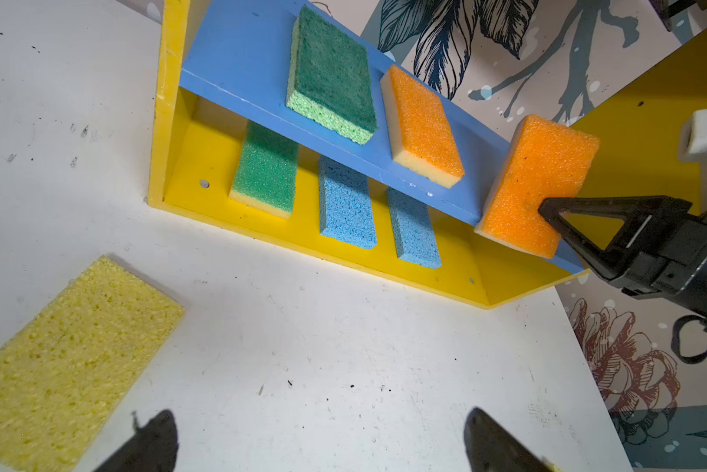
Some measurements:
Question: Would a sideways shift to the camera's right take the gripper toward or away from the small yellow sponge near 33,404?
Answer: away from

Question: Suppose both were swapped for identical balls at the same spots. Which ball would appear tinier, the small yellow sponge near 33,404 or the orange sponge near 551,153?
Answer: the orange sponge

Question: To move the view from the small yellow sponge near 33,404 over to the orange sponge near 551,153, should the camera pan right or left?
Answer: right

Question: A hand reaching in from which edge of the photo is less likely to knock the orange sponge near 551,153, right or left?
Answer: left

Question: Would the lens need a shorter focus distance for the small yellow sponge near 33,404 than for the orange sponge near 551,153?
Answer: yes

